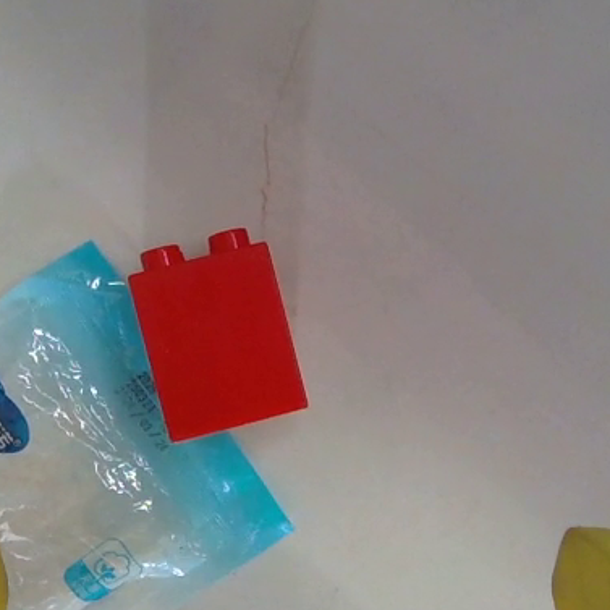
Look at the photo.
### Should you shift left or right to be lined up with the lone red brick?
Left

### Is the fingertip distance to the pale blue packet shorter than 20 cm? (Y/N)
Y

